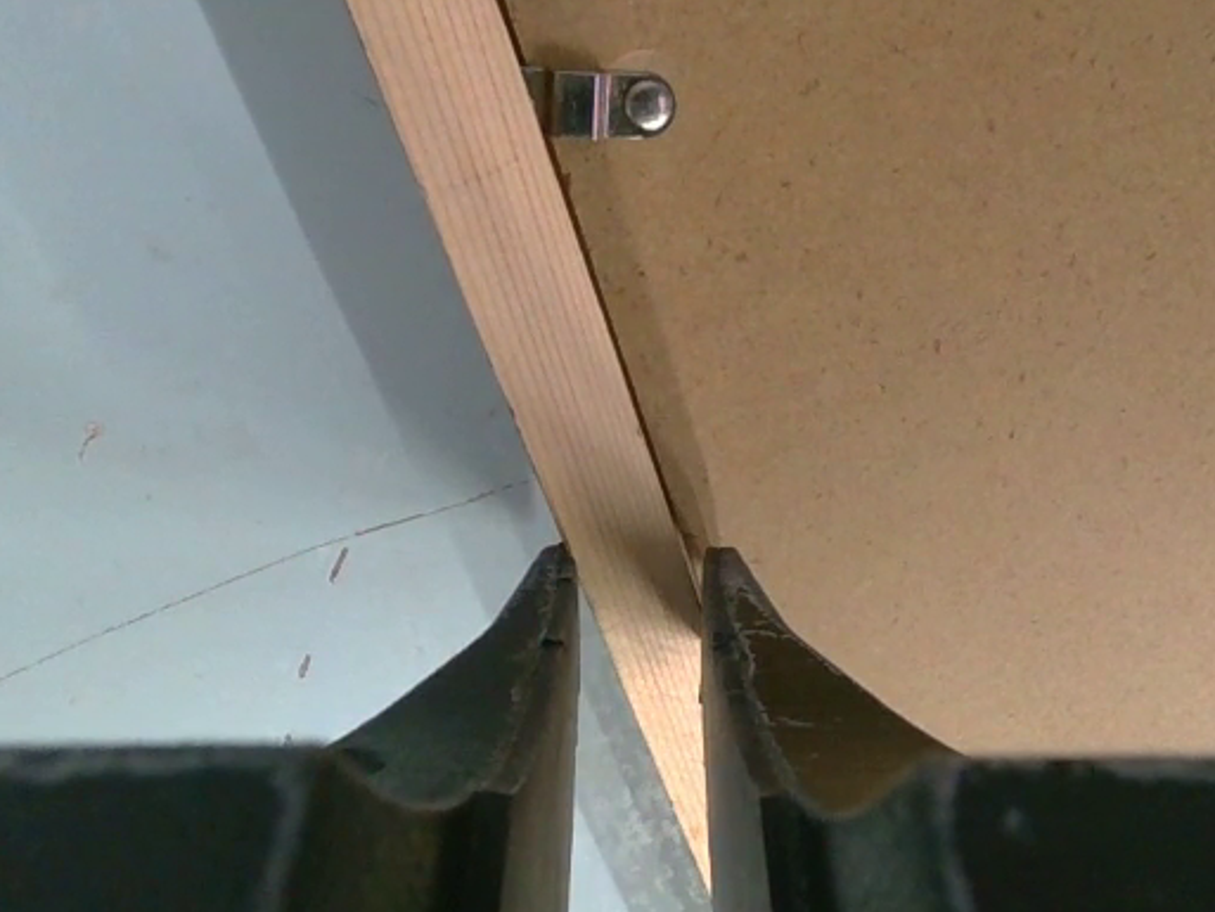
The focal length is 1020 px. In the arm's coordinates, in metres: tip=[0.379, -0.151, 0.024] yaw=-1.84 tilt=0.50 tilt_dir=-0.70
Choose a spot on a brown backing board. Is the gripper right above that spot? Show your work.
Brown backing board: at (1121, 242)
Where the gripper would land: (647, 574)
Gap right in the picture ~ 0.073 m
Gap up in the picture ~ 0.044 m
Picture right, in the arm's axes = (cos(yaw), sin(yaw)) = (cos(-1.84), sin(-1.84)) = (-0.266, -0.964)
Picture up, in the arm's axes = (-sin(yaw), cos(yaw)) = (0.964, -0.266)
Move = gap right * picture right + gap up * picture up = 0.073 * (-0.266, -0.964) + 0.044 * (0.964, -0.266) = (0.023, -0.082) m
New position = tip + move = (0.379, -0.151) + (0.023, -0.082) = (0.402, -0.233) m
Distance to move = sqrt(0.023**2 + (-0.082)**2) = 0.085 m
Lined up (within 0.02 m)? 0.085 >= 0.02, so no
